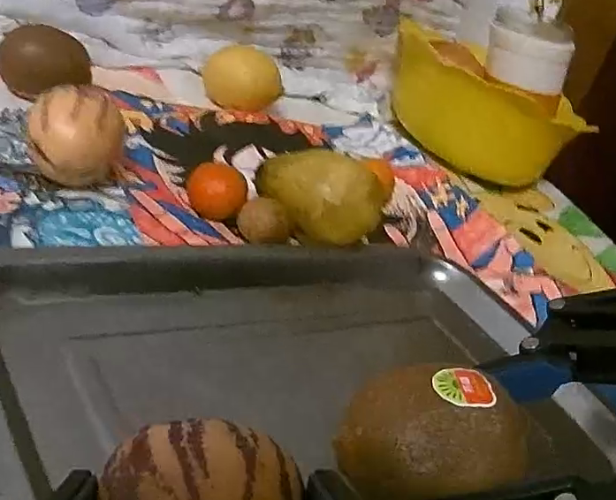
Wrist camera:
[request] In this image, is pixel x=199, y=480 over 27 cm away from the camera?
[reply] No
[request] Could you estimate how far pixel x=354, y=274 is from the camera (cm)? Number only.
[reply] 36.5
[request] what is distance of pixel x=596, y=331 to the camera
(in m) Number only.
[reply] 0.233
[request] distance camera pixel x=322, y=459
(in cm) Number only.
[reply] 24.1
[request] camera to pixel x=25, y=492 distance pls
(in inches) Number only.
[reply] 6.2
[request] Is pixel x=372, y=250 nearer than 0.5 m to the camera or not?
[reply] Yes
